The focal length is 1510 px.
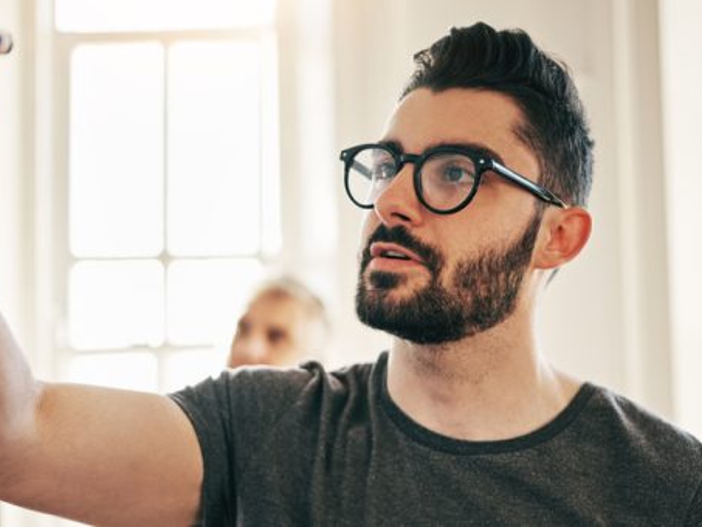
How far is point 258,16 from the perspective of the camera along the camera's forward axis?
307 cm

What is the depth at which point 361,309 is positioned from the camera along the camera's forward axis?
54.5 inches

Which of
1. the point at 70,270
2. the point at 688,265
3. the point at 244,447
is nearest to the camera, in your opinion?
the point at 244,447

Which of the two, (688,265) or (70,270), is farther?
(70,270)

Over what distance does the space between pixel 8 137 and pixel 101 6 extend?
1.27ft

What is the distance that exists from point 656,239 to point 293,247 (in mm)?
804

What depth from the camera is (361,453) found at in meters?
1.33

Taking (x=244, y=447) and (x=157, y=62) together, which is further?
(x=157, y=62)

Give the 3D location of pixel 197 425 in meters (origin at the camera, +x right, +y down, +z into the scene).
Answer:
(-0.13, 0.14, 1.26)

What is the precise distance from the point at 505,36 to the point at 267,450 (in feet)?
1.73

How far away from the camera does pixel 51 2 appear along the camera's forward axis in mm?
3028

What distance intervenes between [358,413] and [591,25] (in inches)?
54.5

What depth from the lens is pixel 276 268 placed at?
302 cm

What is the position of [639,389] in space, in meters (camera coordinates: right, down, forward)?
(0.48, 0.21, 2.50)

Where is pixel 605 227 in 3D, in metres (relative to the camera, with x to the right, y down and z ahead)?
(0.43, -0.06, 2.55)

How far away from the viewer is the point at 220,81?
3077 mm

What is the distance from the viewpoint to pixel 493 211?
4.82ft

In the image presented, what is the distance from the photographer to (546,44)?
2588 millimetres

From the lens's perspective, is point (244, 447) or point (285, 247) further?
point (285, 247)

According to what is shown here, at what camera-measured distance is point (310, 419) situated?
135 centimetres

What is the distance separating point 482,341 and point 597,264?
3.83ft

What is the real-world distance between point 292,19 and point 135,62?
1.09 ft

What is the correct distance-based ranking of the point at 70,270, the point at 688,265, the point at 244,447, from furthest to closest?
the point at 70,270
the point at 688,265
the point at 244,447
